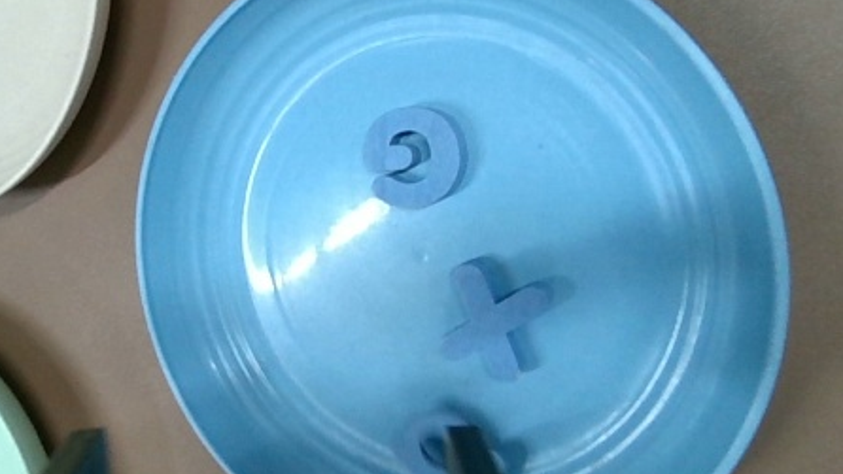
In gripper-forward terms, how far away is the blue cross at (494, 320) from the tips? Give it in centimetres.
The blue cross at (494, 320) is 5.3 cm ahead.
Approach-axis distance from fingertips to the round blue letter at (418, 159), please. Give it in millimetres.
The round blue letter at (418, 159): 69 mm.
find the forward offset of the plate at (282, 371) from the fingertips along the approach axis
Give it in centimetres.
About 9.3 cm along the axis.
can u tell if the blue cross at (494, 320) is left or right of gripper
Going by the photo, right.
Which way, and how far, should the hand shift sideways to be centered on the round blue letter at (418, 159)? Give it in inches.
I'd say 1.6 in to the right.
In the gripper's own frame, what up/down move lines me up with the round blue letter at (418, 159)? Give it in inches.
You'd move 2.4 in up.
